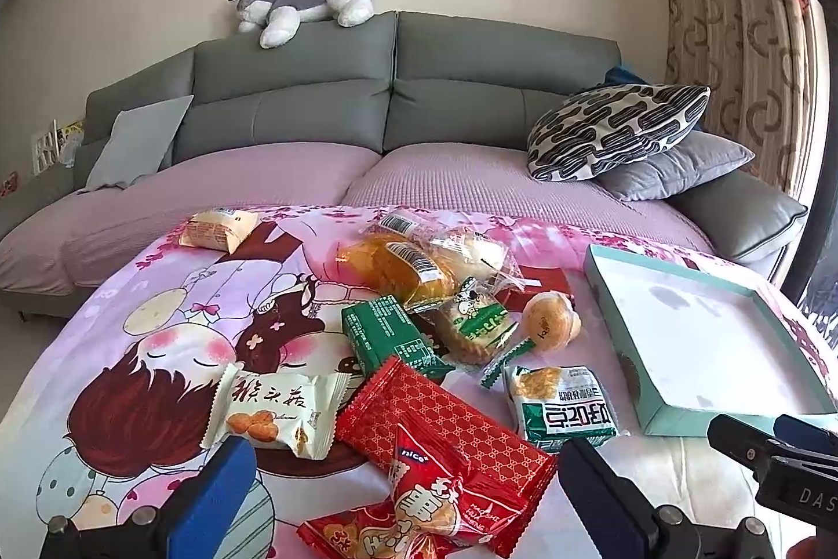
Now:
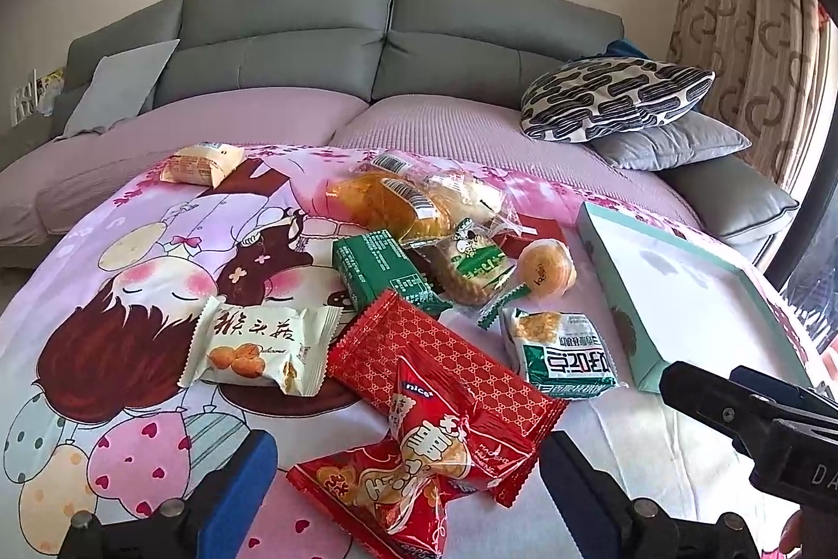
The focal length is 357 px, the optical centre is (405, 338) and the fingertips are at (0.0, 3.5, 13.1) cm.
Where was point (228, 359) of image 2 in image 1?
[244, 425]
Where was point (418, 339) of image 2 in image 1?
[419, 404]
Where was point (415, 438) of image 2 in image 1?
[407, 501]
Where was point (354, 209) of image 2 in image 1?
[363, 273]
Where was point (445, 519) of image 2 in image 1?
out of view
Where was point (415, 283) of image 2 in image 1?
[418, 348]
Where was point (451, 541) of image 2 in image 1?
out of view
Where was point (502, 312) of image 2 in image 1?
[504, 370]
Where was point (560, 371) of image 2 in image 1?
[559, 427]
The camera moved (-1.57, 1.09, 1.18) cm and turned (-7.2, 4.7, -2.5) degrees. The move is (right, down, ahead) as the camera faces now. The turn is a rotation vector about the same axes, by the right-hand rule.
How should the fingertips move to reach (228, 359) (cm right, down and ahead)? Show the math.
In image 1: (244, 425)
Lens distortion: large, but it mostly cancels out here
Corrected for the turn = (244, 425) rotated by (7.2, -4.7, 2.5) degrees = (208, 373)
Disparity in x = 208 - 228 = -20 px
Pixels from centre = 208 - 405 = -197 px
Depth = (focal length * move right - pixels from centre * move ahead) / disparity = (357 * (-1.57) - (-197) * 1.18) / (-20) = (-560.49 - (-232.46)) / (-20) = -328.03 / (-20) = 16.4 cm
Right of the camera ≈ -8.9 cm
Down from the camera ≈ 1.1 cm
Offset = (right, down, depth) - fingertips = (-8.9, 1.1, 16.4) - (0.0, 3.5, 13.1) = (-8.9, -2.4, 3.3) cm
Would closing now pinch that exact spot? no
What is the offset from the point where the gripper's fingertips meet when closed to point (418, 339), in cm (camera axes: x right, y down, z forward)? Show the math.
In image 1: (419, 404)
Lens distortion: small
Corrected for the turn = (419, 404) rotated by (7.2, -4.7, 2.5) degrees = (388, 358)
Disparity in x = 388 - 418 = -30 px
Pixels from centre = 388 - 405 = -17 px
Depth = (focal length * move right - pixels from centre * move ahead) / disparity = (357 * (-1.57) - (-17) * 1.18) / (-30) = (-560.49 - (-20.06)) / (-30) = -540.43 / (-30) = 18.0 cm
Right of the camera = (x - centre x) * depth / focal length = (418 - 405) * 18.0 / 357 = 0.7 cm
Down from the camera = (y - centre y) * depth / focal length = (339 - 338) * 18.0 / 357 = 0.1 cm
Offset = (right, down, depth) - fingertips = (0.7, 0.1, 18.0) - (0.0, 3.5, 13.1) = (0.7, -3.4, 4.9) cm
Would closing now pinch that exact spot? no
